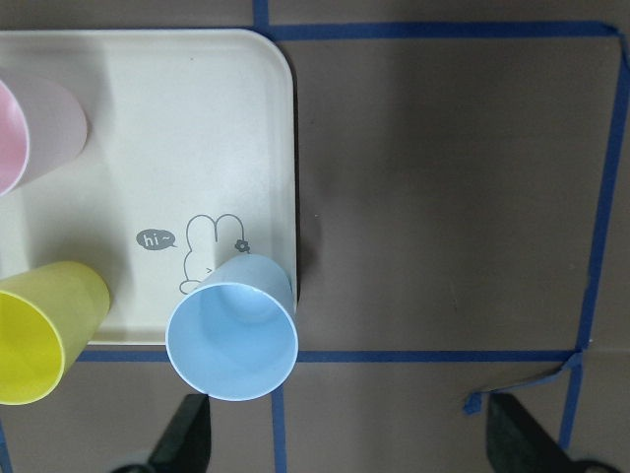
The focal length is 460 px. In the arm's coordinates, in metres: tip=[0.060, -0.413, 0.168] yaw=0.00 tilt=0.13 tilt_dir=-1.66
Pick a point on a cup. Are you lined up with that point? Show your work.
Cup: at (230, 330)
Going straight down, the gripper lands at: (338, 256)
Offset right in the picture ≈ -0.078 m
Offset up in the picture ≈ -0.046 m
Picture right, in the arm's axes = (cos(yaw), sin(yaw)) = (cos(0.00), sin(0.00)) = (1.000, 0.000)
Picture up, in the arm's axes = (-sin(yaw), cos(yaw)) = (0.000, 1.000)
Move = offset right × picture right + offset up × picture up = -0.078 × (1.000, 0.000) + (-0.046) × (0.000, 1.000) = (-0.078, -0.046) m
New position = tip + move = (0.060, -0.413) + (-0.078, -0.046) = (-0.018, -0.459) m
Length of the move = √((-0.078)² + (-0.046)²) = 0.091 m
Lined up (within 0.02 m)? 0.091 ≥ 0.02, so no
